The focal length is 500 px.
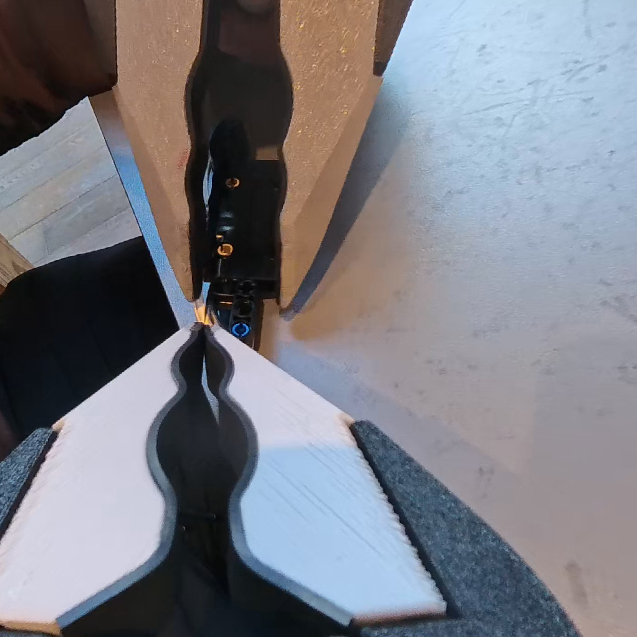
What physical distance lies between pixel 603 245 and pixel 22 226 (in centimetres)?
153.4

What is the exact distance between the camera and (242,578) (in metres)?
0.069

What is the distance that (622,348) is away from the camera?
0.143m

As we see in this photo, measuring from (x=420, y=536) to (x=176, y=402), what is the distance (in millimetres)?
51

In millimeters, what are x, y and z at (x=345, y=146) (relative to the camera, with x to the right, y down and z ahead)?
(5, -45, 147)

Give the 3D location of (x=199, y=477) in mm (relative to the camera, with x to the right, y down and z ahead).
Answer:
(-36, 47, 141)

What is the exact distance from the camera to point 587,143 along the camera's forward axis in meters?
0.182

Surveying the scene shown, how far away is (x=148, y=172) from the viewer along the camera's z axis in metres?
0.145

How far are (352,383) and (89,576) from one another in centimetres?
10.0

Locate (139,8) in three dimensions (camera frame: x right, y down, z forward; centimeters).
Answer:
(-4.9, -8.2, 13.7)

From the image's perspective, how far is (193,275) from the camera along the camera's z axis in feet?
0.497

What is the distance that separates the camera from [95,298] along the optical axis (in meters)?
0.332

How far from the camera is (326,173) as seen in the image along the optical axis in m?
0.146

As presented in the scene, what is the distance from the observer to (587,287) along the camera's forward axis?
0.155 m

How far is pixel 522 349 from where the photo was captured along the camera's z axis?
0.148 metres
